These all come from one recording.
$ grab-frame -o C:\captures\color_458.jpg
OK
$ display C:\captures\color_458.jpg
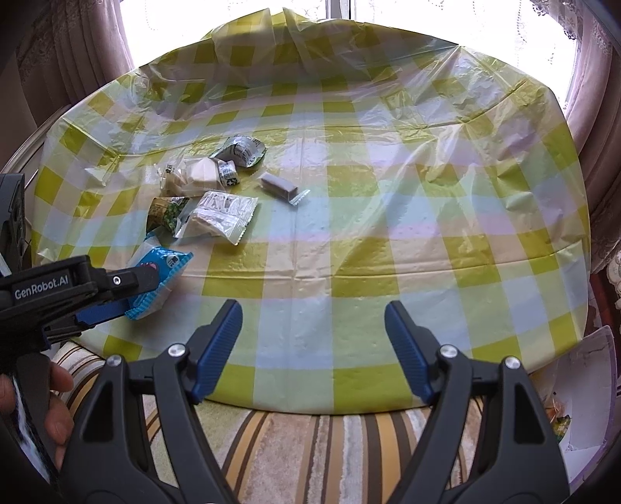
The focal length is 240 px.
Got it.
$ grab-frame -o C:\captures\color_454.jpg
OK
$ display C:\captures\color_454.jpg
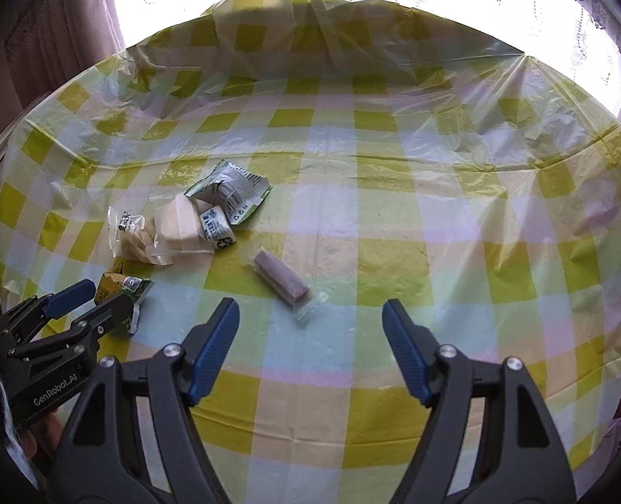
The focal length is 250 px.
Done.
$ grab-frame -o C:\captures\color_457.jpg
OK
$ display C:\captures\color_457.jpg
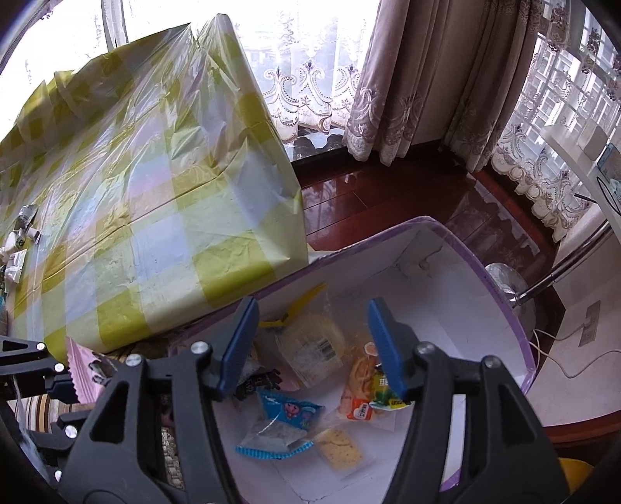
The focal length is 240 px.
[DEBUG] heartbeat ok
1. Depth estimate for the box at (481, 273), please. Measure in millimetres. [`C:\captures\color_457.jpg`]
217 mm
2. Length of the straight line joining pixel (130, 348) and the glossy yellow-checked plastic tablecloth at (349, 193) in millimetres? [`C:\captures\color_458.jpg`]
274 mm
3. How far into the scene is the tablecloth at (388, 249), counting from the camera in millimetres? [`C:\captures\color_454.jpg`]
182 mm
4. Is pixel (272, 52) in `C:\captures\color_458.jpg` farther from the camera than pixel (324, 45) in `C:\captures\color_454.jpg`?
yes
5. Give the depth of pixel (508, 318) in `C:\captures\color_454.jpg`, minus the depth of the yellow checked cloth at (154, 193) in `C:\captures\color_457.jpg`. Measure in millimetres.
-70 mm
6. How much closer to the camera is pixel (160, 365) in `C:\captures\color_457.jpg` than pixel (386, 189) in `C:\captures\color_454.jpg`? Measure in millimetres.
152 mm
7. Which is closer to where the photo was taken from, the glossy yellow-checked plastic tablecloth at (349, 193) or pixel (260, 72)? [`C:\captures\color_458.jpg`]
the glossy yellow-checked plastic tablecloth at (349, 193)
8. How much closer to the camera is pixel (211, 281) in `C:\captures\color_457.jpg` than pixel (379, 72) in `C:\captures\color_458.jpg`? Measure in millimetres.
243 mm
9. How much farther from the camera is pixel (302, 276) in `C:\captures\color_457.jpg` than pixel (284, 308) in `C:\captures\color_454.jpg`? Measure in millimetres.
51 mm
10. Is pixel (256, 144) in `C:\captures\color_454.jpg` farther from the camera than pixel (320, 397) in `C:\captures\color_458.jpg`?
yes
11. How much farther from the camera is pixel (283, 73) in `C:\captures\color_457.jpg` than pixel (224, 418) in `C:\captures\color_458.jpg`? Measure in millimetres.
637 mm
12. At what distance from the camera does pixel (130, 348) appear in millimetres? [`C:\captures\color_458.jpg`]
156 mm
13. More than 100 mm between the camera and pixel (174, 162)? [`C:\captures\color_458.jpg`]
yes
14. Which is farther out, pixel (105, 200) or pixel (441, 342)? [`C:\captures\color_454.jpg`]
pixel (105, 200)
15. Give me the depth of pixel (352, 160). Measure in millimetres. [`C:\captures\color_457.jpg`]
1220 mm
